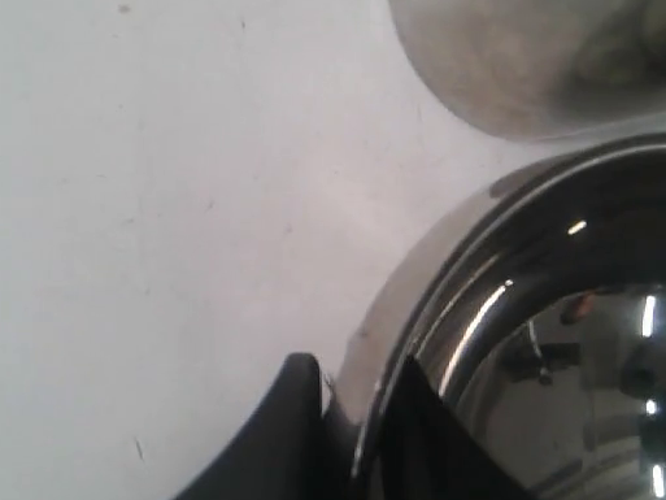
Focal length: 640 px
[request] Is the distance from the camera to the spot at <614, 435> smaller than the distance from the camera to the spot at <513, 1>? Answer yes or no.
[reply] no
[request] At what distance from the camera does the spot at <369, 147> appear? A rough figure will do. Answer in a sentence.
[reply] That's 150 mm.
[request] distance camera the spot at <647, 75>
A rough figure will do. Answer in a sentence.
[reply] I'd estimate 110 mm.
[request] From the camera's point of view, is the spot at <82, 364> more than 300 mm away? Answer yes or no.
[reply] no
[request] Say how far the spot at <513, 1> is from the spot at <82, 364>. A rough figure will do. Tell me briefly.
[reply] About 104 mm.
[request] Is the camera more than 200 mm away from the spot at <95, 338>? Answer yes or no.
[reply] no
